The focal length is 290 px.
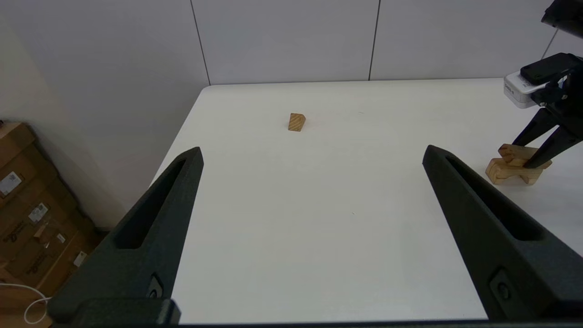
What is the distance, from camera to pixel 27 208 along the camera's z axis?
0.908 meters

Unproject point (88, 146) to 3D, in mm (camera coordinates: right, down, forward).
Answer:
(-618, -66, 866)

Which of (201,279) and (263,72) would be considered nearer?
(201,279)

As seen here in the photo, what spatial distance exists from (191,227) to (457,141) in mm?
474

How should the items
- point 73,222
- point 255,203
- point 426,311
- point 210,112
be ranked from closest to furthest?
point 426,311
point 255,203
point 210,112
point 73,222

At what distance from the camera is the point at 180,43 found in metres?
0.673

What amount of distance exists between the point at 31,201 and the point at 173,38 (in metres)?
0.735

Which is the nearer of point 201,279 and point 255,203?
point 201,279

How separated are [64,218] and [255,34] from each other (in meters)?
0.989

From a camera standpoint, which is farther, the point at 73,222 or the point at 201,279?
the point at 73,222

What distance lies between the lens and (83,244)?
3.865ft

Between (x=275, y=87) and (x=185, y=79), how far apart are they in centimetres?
22.7

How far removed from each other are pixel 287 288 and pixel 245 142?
29.5cm

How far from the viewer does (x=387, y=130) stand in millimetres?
564

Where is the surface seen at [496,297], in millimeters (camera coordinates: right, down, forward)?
(55, 35, 80)

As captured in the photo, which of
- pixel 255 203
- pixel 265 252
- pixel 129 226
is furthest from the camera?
pixel 255 203

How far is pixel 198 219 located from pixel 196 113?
0.300 metres

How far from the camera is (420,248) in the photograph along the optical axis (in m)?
0.367

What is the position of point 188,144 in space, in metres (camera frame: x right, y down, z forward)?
(-0.200, -0.044, 0.545)

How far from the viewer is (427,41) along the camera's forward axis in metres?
0.670

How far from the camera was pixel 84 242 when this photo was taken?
1.178 metres

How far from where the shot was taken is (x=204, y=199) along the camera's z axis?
43.9 centimetres

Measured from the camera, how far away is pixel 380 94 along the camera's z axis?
677mm
